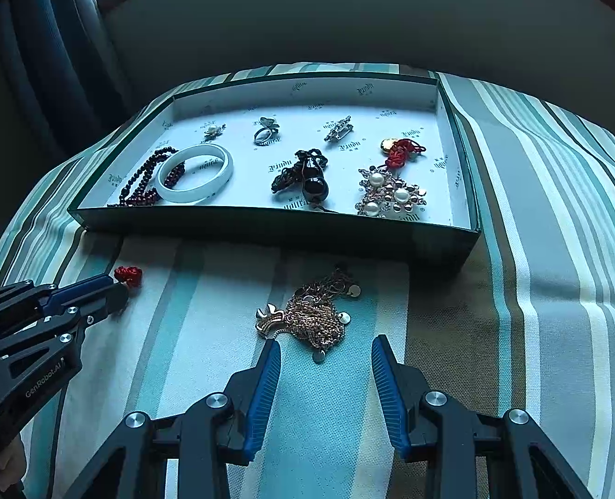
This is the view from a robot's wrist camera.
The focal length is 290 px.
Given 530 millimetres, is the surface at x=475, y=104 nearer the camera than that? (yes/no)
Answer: Yes
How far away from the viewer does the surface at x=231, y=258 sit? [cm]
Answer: Approx. 17.5 centimetres
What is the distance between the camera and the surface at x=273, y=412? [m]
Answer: Approx. 0.118 metres
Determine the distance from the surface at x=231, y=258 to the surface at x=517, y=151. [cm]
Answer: Approx. 27.4 centimetres
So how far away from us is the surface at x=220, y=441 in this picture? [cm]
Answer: Approx. 6.1 centimetres
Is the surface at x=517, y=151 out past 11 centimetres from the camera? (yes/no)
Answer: Yes
